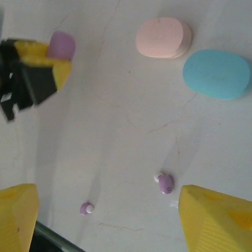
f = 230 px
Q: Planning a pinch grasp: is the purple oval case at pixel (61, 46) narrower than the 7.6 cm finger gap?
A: yes
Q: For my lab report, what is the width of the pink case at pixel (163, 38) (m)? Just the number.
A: 0.042
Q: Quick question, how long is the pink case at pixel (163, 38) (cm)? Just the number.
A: 6.1
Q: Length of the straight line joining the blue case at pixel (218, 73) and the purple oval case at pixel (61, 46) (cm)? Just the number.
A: 18.7
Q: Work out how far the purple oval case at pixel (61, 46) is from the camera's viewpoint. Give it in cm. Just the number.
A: 28.9
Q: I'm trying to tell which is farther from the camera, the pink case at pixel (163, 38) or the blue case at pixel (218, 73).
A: pink case
